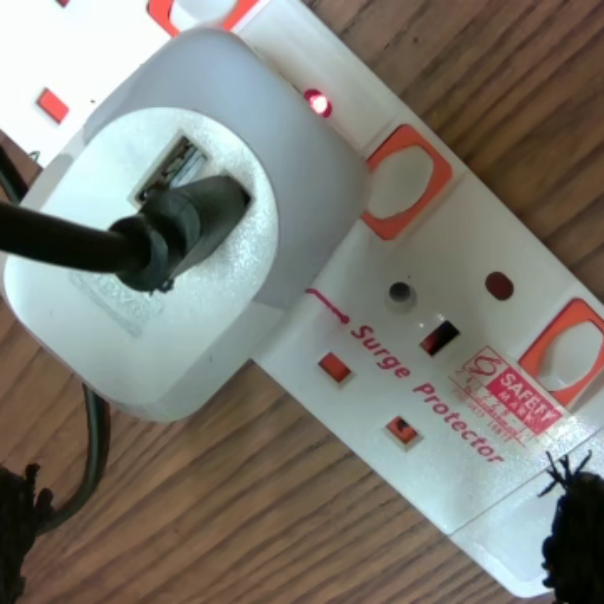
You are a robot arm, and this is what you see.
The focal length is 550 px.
gripper advance needed to reach the socket at (487,363) - 3.3cm
fingertip line-up move for the white adapter at (207,299) - 1.5cm to the left, then 3.4cm up
forward distance from fingertips along the gripper's pointing direction to the white adapter at (207,299) - 1.0cm
the socket at (487,363) lateral side relative to the gripper - Right
